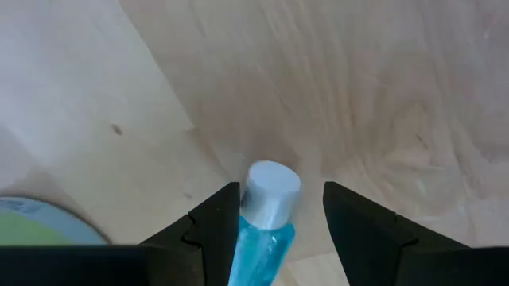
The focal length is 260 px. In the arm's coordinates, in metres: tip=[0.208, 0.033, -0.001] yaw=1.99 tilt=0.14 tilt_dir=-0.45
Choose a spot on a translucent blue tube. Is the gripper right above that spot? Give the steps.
Translucent blue tube: at (264, 227)
Spot straight below the gripper: (280, 186)
Error right in the image ≈ -0.006 m
Error up in the image ≈ -0.021 m
Image right, in the arm's axes = (cos(yaw), sin(yaw)) = (cos(1.99), sin(1.99)) = (-0.407, 0.913)
Image up, in the arm's axes = (-sin(yaw), cos(yaw)) = (-0.913, -0.407)
Move = error right × image right + error up × image up = -0.006 × (-0.407, 0.913) + (-0.021) × (-0.913, -0.407) = (0.022, 0.003) m
New position = tip + move = (0.208, 0.033) + (0.022, 0.003) = (0.230, 0.036) m
Distance to move = √(0.022² + 0.003²) = 0.022 m
Lined up (within 0.02 m)? 0.022 ≥ 0.02, so no
